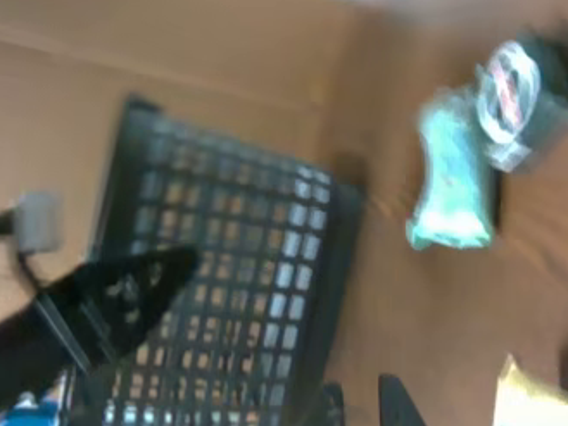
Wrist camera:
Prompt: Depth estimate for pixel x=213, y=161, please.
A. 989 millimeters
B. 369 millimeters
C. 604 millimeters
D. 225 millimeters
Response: C.

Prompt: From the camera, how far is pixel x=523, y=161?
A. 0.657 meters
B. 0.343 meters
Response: B.

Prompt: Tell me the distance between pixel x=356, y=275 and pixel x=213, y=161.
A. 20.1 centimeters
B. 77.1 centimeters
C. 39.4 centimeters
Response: A.

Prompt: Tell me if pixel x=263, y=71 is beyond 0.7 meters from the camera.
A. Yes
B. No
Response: A.

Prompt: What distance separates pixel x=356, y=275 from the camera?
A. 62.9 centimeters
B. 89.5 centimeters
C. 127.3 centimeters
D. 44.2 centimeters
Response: A.

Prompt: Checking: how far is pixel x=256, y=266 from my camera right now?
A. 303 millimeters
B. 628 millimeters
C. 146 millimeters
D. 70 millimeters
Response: B.

